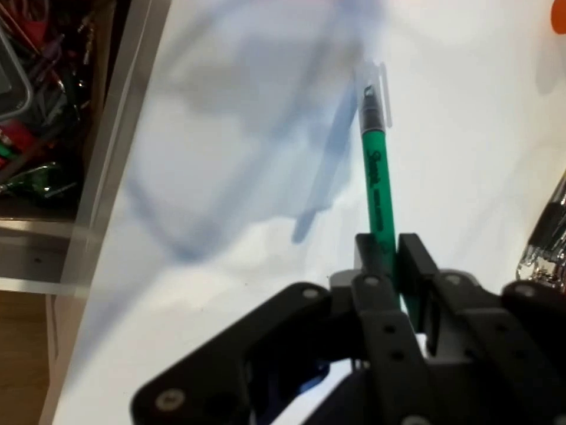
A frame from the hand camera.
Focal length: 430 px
[request] Taking the point at (244, 382) as the closer one, how much farther is the green marker @ (378, 177)?
[reply] Taking the point at (244, 382) as the reference, the green marker @ (378, 177) is farther away by 0.088 m.
[request] What is the direct line distance between the point at (492, 168) and the green marker @ (378, 177)?
[reply] In the real scene, the point at (492, 168) and the green marker @ (378, 177) are separated by 0.161 m, point to point.
[request] How far from the camera would you say the point at (414, 128) is?
[reply] The point at (414, 128) lies at roughly 0.256 m from the camera.
[request] Tell me the distance between the camera and the point at (418, 277).
[reply] The point at (418, 277) sits 0.136 m from the camera.
